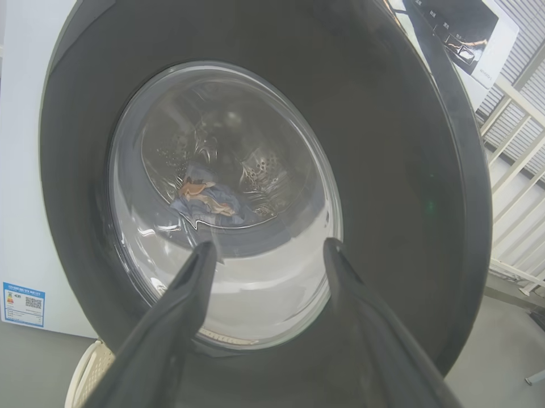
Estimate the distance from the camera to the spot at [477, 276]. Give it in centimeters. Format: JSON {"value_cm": 15.9}
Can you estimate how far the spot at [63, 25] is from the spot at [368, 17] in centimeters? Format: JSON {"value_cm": 28.1}
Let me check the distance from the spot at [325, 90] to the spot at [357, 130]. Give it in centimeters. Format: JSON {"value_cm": 3.4}
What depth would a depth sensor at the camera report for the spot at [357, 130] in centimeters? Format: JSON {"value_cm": 17.6}
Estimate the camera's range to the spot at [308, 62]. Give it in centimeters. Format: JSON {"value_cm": 17.6}
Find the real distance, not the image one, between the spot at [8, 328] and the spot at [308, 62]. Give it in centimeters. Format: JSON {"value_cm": 67.8}
